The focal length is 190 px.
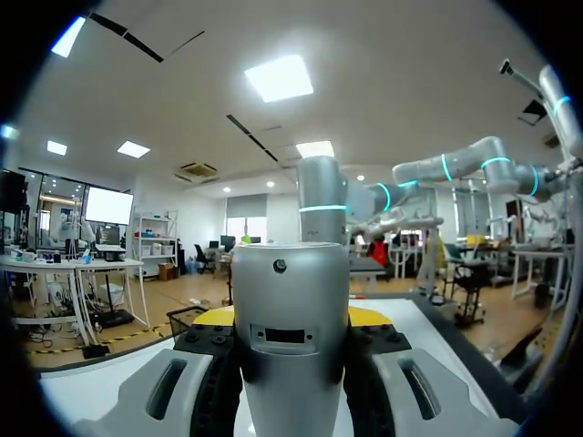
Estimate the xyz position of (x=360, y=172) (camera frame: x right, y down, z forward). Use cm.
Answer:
(149.4, -122.3, 419.7)

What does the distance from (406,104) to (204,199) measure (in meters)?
5.864

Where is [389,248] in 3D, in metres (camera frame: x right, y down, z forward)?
(2.239, 0.551, 4.227)

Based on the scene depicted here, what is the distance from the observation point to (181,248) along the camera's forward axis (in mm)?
4774

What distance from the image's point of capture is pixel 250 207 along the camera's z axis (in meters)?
5.843

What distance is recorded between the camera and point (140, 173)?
3.530 meters

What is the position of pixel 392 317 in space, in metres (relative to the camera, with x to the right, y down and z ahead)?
(0.285, 0.273, 0.474)

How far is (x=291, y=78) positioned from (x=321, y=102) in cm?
59.0

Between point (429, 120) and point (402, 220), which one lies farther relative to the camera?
point (429, 120)

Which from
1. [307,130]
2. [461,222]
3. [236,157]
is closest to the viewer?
[307,130]

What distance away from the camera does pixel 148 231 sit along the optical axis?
352.6cm

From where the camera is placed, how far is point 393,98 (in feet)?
5.796

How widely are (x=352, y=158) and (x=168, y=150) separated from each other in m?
3.666

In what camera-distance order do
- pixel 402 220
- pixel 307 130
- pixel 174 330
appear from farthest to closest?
pixel 307 130
pixel 402 220
pixel 174 330

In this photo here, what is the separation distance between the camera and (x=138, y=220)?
3515 mm

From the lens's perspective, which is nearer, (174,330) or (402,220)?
(174,330)

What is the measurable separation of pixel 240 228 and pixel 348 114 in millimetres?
4623

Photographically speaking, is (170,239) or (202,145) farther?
(170,239)

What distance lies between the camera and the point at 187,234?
197.83 inches

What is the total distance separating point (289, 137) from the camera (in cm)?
290.0

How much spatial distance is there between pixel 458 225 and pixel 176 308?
22.940 ft

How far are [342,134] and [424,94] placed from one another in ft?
4.869

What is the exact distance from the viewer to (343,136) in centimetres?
281.3
